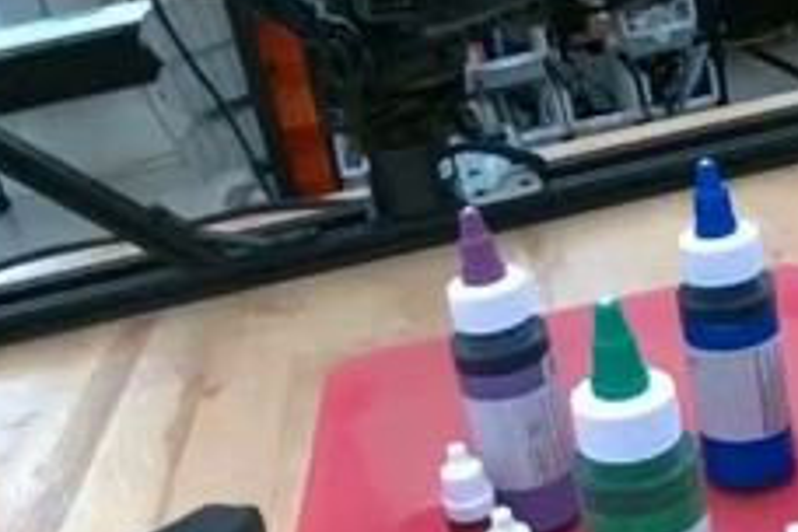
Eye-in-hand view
Out of the green bottle at (645,505) and the purple-tipped bottle at (505,355), which one is the farther away? -> The purple-tipped bottle, it's more distant.
The green bottle at (645,505) is how far from the blue bottle at (729,309)? (Unit: inches) -> It comes to 4.4 inches.
Hey, how wide's the blue bottle at (729,309)? (Unit: inches) -> Just about 1.3 inches.
Say the depth of the blue bottle at (729,309). (Unit: inches) -> Depth: 15.1 inches.
